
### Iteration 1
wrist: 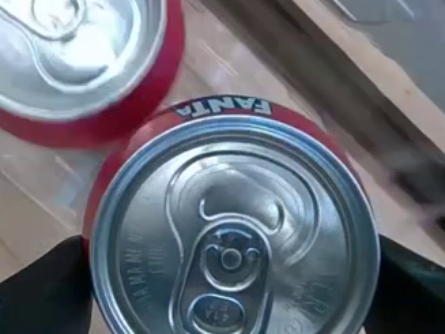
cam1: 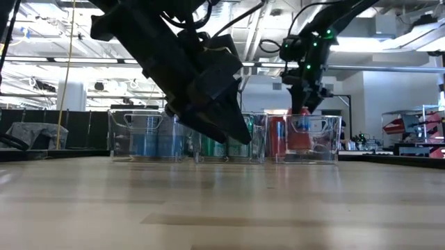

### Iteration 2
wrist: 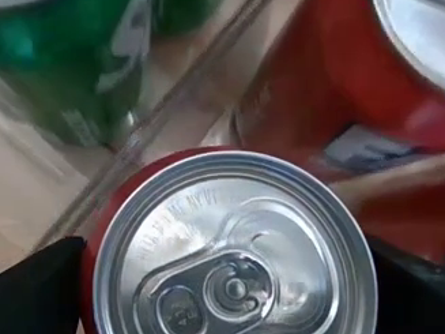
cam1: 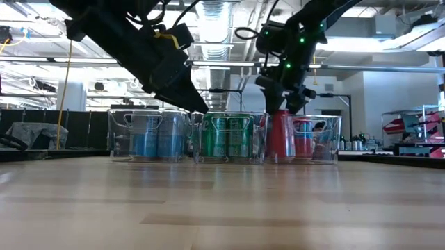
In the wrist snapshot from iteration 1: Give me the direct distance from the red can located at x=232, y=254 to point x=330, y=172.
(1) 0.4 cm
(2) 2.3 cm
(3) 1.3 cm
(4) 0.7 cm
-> 2
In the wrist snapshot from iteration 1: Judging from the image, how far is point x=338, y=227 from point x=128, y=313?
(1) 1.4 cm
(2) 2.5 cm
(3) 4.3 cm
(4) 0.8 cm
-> 3
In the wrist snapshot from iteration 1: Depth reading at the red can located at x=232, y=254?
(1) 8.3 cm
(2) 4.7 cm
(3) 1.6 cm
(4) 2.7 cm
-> 1
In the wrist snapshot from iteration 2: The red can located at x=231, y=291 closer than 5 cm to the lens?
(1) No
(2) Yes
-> 1
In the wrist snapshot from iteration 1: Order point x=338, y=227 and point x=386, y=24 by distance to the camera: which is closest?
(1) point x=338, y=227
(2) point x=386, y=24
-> 1
